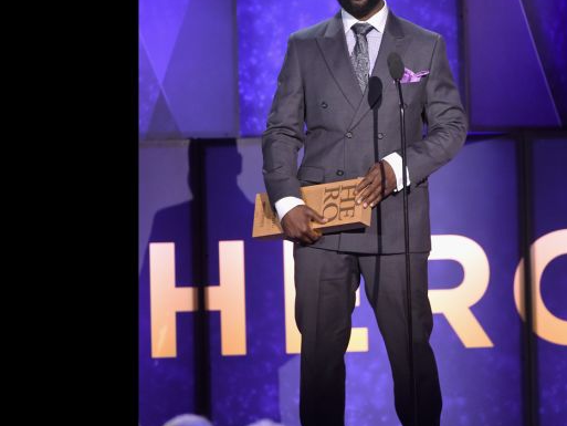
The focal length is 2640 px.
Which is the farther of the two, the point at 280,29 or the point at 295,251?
the point at 280,29

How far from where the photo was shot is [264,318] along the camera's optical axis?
10.9 metres

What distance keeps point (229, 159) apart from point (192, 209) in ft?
0.86

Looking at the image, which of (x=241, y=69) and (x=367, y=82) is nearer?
(x=367, y=82)

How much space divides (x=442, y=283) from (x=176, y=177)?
3.87 feet

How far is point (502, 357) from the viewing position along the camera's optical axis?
10.9m

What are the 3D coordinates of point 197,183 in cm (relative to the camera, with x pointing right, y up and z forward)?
(-35, 12, 1087)

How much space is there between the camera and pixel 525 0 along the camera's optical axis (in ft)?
36.1

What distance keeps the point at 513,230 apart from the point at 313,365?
241 centimetres

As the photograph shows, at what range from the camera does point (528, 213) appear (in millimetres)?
10997

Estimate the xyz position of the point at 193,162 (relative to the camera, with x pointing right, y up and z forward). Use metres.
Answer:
(-0.37, 0.21, 10.89)

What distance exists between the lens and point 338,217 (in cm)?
851

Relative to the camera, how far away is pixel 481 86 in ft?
36.0

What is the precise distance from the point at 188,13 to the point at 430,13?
101 centimetres

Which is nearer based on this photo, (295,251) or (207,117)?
(295,251)

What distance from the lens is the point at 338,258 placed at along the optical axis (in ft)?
29.0

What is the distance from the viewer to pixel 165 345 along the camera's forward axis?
35.1 ft

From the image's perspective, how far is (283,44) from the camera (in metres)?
10.9

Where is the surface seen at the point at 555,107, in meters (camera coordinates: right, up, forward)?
(1.14, 0.44, 11.04)

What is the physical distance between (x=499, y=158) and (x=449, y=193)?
0.27 m

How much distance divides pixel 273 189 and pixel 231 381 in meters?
2.12
